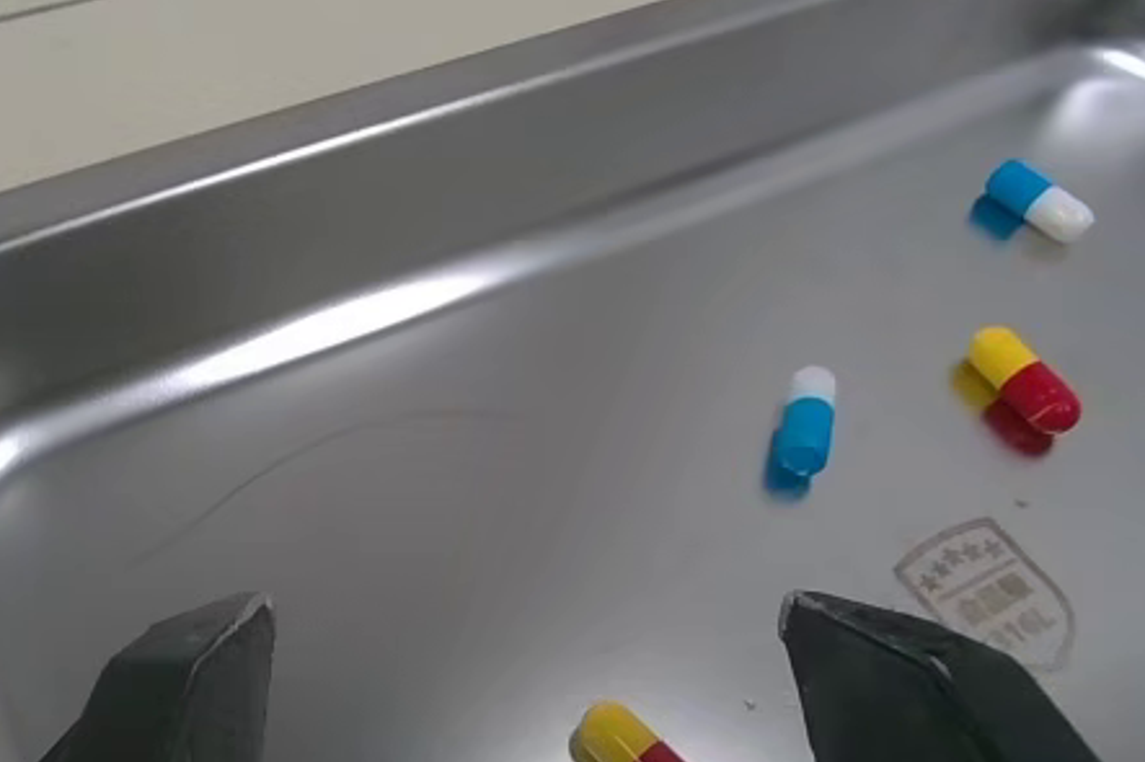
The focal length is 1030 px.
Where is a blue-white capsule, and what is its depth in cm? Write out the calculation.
Position in the image: (1024, 192)
Opposite edges: (996, 172), (1084, 231)
Span in pixels = √((1084 − 996)² + (231 − 172)²) = 106 px
Actual span ≈ 1.8 cm
Distance from the camera = focal length × actual span / span in pixels = 1030 × 1.8 / 106 = 17.5 cm
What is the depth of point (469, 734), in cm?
12.2
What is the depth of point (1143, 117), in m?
0.204
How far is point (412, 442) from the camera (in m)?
0.147
